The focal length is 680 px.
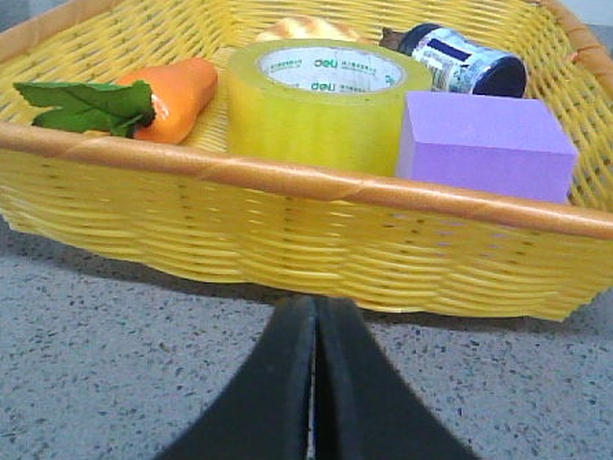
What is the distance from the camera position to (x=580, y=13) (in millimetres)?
697

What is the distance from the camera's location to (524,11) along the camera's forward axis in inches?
20.79

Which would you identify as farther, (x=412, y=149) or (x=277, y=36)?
(x=277, y=36)

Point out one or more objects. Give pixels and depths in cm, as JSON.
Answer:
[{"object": "yellow basket", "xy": [294, 189], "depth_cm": 21.7}, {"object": "tape", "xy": [320, 102], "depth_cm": 31.4}]

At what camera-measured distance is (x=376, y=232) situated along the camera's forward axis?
0.760ft

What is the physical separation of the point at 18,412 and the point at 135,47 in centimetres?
23.8

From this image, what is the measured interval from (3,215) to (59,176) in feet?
0.165

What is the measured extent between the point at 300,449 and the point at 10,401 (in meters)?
0.191

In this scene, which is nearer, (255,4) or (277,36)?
(277,36)

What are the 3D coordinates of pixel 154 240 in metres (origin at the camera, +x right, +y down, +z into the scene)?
(-0.057, 0.004, 0.259)

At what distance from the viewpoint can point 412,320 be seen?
28.0 cm

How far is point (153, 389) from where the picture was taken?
9.54 inches

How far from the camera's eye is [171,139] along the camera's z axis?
34.1 centimetres

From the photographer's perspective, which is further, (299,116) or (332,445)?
(299,116)

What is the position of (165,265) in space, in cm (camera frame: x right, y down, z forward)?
(-5.6, 1.4, 27.1)

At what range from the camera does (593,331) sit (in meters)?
0.283

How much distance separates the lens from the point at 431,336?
273 millimetres

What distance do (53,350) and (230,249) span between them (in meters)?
0.074
